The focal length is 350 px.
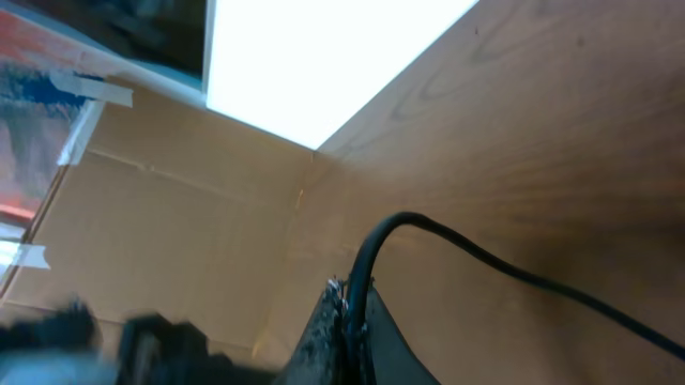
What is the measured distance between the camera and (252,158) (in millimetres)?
1022

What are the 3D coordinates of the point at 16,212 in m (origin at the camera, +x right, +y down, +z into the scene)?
(-0.745, 0.049, 0.794)

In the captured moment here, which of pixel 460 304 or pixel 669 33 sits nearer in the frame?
pixel 669 33

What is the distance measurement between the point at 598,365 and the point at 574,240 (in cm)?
8.1

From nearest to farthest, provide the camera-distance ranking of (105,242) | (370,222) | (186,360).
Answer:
(186,360)
(370,222)
(105,242)

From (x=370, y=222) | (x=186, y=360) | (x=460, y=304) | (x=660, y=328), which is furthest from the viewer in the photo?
(x=370, y=222)

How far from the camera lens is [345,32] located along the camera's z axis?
2.011 feet

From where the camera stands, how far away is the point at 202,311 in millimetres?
906

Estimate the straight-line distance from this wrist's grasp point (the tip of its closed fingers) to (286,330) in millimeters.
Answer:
731

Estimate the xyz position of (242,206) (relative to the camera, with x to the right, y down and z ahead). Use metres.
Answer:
(-0.276, 0.046, 0.989)

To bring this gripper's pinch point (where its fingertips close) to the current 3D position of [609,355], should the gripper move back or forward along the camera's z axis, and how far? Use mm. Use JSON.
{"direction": "forward", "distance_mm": 108}

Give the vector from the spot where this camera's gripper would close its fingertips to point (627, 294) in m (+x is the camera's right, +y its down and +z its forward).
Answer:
(0.171, 0.027, 0.109)

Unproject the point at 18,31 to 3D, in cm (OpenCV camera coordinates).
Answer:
(-79.2, -39.4, 85.2)

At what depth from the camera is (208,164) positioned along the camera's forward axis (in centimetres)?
97.3

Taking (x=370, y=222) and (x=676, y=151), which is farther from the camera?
(x=370, y=222)

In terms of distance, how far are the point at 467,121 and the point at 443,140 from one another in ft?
0.141

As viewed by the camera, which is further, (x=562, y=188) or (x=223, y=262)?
(x=223, y=262)

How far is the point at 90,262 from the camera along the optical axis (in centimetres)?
83.0

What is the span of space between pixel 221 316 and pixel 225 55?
0.656 metres

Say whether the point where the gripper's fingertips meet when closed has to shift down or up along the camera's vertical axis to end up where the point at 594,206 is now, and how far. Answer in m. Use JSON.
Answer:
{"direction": "up", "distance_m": 0.024}

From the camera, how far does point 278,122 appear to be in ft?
3.253

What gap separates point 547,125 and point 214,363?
1.013 feet

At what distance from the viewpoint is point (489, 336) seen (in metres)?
0.282

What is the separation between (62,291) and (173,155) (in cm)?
40.8

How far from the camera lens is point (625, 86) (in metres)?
0.248

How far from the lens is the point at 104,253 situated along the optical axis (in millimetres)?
844

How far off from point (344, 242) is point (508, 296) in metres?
0.378
